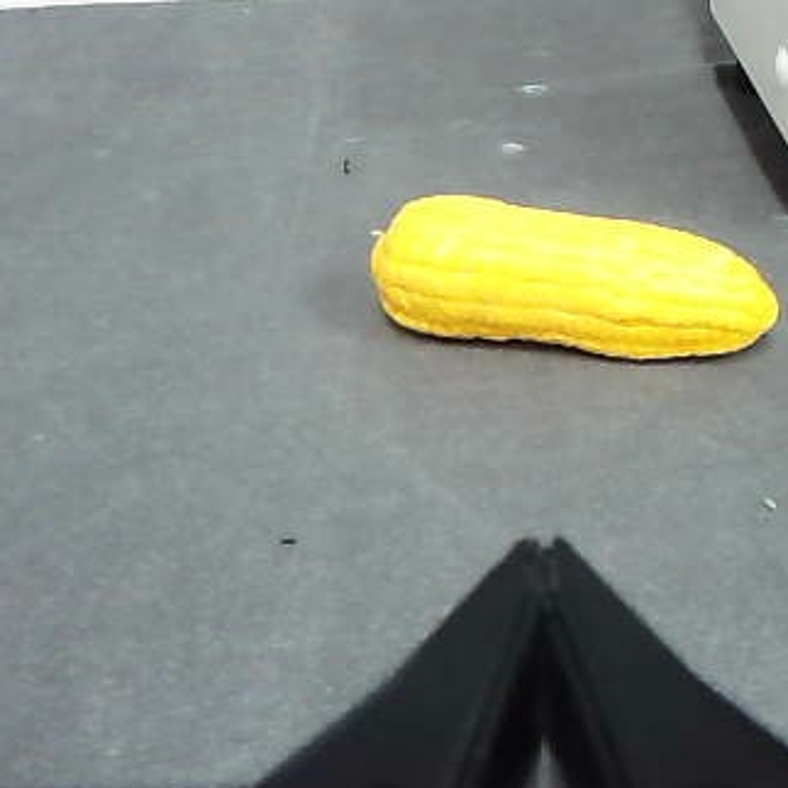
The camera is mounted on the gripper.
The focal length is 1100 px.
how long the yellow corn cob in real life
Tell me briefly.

Measured end to end, the yellow corn cob is approximately 13.4 centimeters.

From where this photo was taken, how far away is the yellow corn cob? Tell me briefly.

In this image, the depth of the yellow corn cob is roughly 35.5 centimeters.

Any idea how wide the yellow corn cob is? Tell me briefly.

The yellow corn cob measures 4.4 centimeters across.

